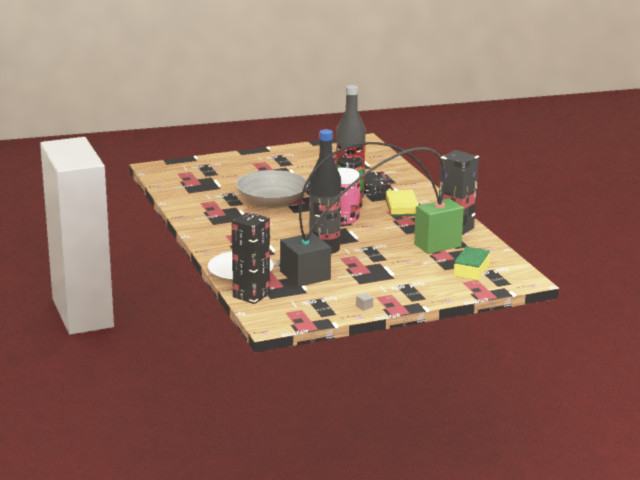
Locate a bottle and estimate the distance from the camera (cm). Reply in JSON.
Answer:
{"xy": [325, 195], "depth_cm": 328.6}

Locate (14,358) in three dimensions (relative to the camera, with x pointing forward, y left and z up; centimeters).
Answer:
(457.3, 100.6, -39.0)

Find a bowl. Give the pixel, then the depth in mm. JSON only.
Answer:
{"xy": [271, 187], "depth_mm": 3697}

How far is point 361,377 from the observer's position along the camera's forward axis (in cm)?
448.4

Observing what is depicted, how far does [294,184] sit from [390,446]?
920 mm

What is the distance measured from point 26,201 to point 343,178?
2.629 meters

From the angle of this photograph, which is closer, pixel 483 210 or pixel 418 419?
pixel 418 419

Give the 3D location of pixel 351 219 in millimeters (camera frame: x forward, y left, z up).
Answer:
(3507, -80, 52)

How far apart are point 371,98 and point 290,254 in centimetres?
371.1

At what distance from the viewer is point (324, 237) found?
3332mm

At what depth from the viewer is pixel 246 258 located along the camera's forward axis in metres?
3.074

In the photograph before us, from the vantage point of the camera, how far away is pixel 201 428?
419.9 centimetres

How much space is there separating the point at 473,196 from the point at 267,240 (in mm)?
625

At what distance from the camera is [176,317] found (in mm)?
4846

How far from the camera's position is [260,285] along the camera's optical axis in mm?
3111

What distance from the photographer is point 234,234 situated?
306.9 centimetres

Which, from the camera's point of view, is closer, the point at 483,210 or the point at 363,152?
the point at 363,152

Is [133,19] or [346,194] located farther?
[133,19]

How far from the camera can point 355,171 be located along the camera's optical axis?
11.500ft
